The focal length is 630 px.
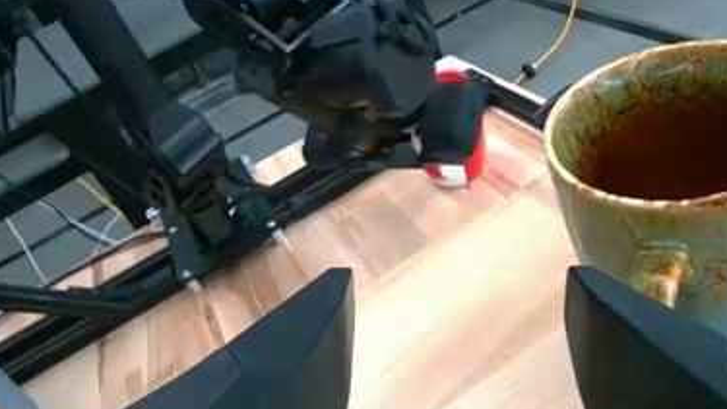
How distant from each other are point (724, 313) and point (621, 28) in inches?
108.43

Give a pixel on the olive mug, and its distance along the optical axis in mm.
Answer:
(706, 175), 269 mm

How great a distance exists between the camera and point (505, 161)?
68.5 centimetres

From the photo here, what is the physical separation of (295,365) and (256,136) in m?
3.146

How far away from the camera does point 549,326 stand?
315mm

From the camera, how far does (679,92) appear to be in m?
0.261

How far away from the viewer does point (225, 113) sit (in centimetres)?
348.1

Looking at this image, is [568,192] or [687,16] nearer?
[568,192]

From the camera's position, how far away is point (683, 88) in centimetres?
26.0

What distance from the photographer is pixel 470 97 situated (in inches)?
20.59

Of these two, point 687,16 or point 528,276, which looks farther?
point 687,16

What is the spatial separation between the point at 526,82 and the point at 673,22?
26.51 inches

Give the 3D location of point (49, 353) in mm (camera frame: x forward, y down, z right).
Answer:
(706, 161, -339)

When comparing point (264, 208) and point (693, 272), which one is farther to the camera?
point (264, 208)

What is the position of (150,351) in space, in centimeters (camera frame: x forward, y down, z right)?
(66.0, 15.0, -21.6)

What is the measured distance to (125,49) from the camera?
23.77 inches

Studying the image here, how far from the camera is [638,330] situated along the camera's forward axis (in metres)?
0.077

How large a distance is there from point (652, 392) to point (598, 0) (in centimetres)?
322.5
